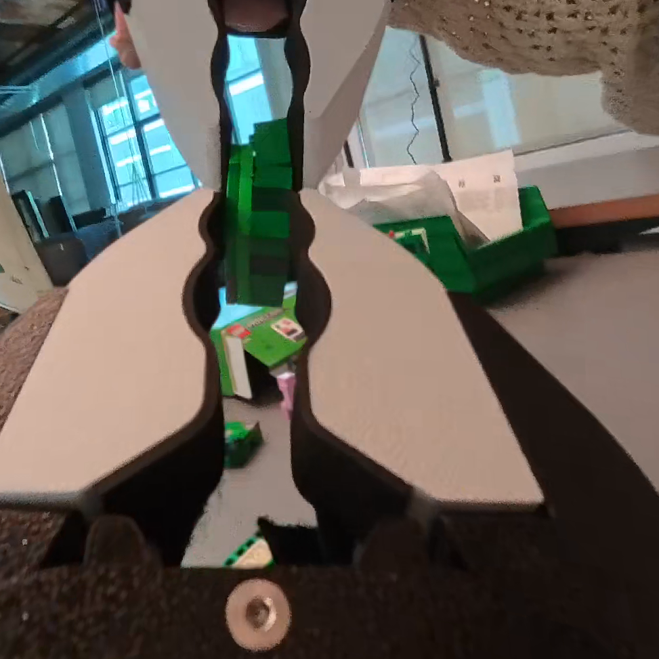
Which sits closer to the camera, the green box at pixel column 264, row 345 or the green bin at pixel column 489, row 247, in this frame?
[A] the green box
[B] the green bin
[A] the green box

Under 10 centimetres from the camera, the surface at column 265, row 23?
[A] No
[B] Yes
[A] No

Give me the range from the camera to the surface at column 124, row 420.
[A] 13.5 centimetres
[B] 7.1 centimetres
[B] 7.1 centimetres

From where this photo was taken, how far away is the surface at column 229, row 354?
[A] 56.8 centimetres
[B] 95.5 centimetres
[A] 56.8 centimetres

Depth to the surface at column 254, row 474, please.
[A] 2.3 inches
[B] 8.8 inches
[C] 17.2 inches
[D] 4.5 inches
[C] 17.2 inches

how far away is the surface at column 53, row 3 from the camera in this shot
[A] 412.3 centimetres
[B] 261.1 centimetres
[A] 412.3 centimetres

